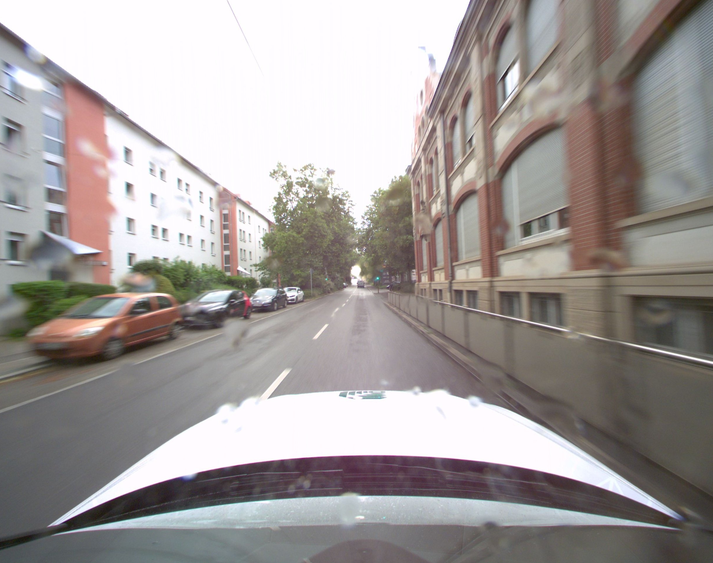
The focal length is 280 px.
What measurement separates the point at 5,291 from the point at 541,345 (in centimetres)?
2085

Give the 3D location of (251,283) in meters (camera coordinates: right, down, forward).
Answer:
(-12.55, 0.26, 33.91)

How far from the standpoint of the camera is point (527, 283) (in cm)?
742

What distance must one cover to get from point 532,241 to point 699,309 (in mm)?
4257

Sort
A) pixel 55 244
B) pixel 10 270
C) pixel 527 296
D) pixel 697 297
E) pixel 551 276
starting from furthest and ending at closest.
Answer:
pixel 55 244 > pixel 10 270 > pixel 527 296 > pixel 551 276 > pixel 697 297

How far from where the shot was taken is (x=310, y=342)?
296 inches

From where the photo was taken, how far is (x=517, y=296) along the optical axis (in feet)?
27.2

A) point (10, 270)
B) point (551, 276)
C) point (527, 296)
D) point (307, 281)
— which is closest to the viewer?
point (551, 276)

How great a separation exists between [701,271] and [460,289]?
358 inches

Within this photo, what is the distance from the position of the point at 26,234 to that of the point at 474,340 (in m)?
20.8

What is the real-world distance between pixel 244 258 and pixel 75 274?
24.8 metres

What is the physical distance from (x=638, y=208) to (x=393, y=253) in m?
25.8

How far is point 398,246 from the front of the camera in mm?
26645

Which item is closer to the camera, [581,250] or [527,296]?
[581,250]

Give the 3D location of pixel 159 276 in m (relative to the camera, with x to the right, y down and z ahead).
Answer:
(-12.42, -0.34, 17.96)

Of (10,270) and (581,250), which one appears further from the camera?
(10,270)

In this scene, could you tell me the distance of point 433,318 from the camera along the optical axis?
8615mm

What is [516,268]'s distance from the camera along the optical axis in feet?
27.0

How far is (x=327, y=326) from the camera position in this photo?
10.4 metres

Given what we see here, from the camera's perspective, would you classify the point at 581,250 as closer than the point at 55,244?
Yes

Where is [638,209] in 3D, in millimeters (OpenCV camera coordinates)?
(4715, -1183, 4709)

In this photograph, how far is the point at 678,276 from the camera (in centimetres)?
389

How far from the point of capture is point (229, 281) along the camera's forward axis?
30401 mm
